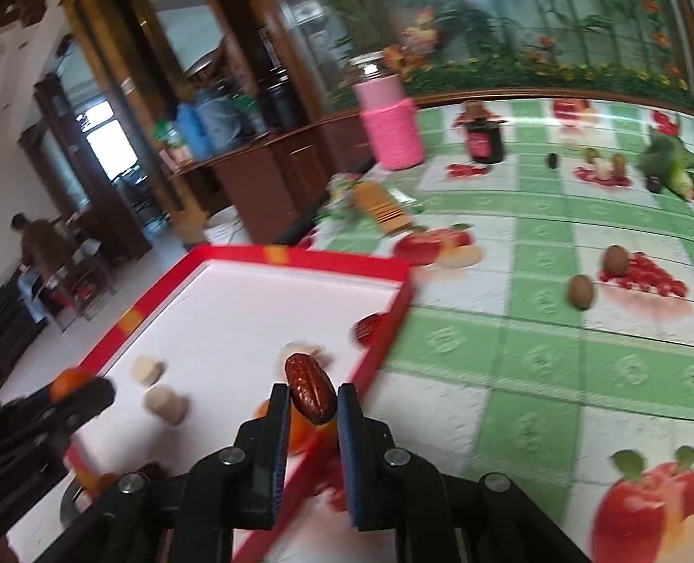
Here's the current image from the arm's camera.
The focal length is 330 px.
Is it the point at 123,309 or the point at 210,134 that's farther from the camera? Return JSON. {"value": "point at 123,309"}
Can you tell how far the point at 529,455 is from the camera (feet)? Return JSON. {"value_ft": 0.4}
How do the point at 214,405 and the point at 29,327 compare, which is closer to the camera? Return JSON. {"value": "point at 214,405"}
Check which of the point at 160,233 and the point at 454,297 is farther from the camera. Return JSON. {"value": "point at 160,233"}
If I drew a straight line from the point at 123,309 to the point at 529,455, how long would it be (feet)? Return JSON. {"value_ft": 9.4}
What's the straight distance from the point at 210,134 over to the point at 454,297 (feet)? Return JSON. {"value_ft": 5.2}
